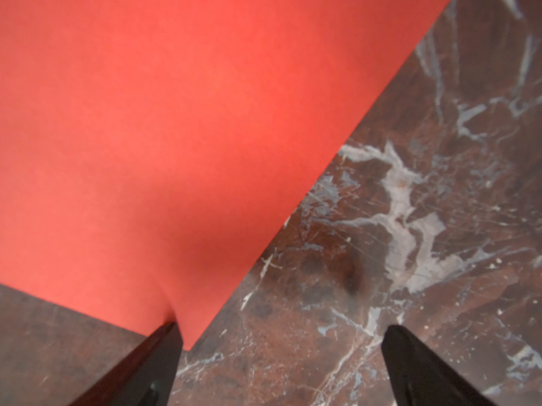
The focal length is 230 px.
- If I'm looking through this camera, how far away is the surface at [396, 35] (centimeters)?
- ~6.7 cm.
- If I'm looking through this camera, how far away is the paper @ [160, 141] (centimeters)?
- ~7.1 cm.
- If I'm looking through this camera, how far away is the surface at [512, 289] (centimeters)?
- ~11.2 cm.
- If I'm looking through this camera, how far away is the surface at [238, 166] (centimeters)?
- ~7.6 cm.
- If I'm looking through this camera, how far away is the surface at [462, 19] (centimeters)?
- ~6.7 cm.
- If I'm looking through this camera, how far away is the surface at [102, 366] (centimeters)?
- ~10.1 cm.
